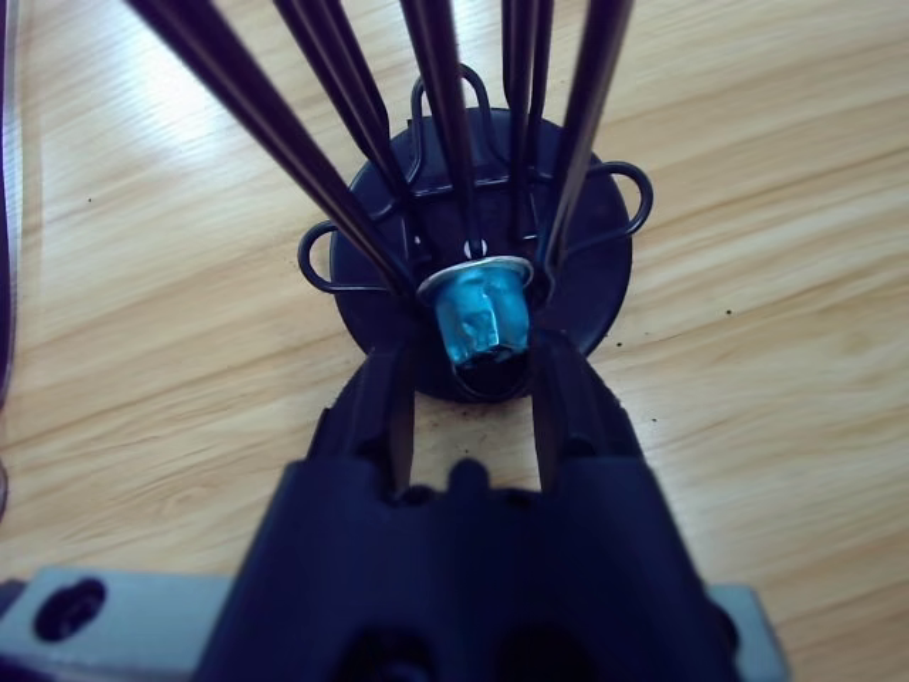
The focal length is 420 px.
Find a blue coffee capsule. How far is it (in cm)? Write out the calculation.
Location: (479, 323)
Edges: (469, 262), (502, 360)
Span in the image = √((502 - 469)² + (360 - 262)²) = 103 px
True span ≈ 3.0 cm
Distance from the camera = focal length · true span / span in the image = 420 · 3.0 / 103 = 12.2 cm
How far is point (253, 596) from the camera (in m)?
0.046
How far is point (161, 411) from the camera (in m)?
0.167
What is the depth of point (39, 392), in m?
0.173
